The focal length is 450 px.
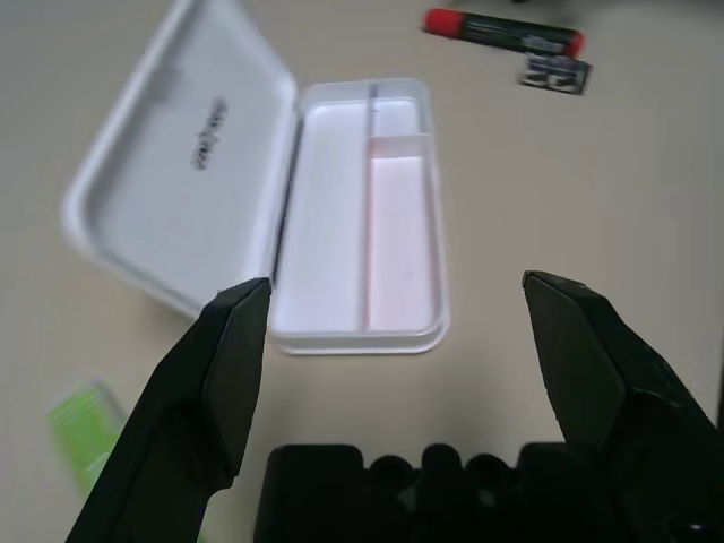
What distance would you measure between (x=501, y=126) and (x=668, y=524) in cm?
26.5

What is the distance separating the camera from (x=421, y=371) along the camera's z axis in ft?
0.642

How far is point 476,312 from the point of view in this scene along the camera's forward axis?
0.689 feet

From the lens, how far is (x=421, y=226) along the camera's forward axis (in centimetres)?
24.2

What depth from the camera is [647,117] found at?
290 millimetres

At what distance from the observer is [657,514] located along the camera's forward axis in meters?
0.070

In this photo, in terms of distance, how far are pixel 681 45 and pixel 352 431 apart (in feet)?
1.215

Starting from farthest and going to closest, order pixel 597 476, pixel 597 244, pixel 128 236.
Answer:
pixel 597 244, pixel 128 236, pixel 597 476

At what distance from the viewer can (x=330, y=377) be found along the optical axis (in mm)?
197

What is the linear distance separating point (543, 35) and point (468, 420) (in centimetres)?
29.3

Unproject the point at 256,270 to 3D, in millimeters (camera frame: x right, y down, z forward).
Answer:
(-54, -1, 230)

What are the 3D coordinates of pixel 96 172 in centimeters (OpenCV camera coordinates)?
(-9.9, -3.7, 16.7)

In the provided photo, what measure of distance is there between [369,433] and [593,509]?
0.134 metres

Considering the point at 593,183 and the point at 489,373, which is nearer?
the point at 489,373

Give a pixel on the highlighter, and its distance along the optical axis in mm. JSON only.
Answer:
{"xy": [84, 434], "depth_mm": 184}

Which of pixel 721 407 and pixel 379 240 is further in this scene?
pixel 379 240

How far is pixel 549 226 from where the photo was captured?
238 millimetres

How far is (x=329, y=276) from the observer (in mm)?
225
